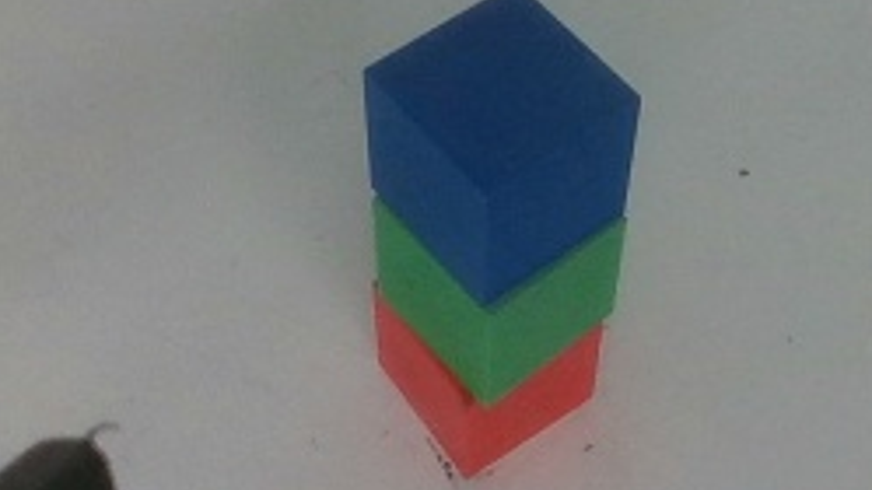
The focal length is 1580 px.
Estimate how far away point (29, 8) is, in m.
0.598
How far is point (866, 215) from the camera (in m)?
0.553
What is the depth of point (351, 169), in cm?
55.8
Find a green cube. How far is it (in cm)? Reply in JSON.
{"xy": [495, 344], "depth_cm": 42.8}
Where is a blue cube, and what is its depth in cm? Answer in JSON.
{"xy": [502, 113], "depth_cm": 38.8}
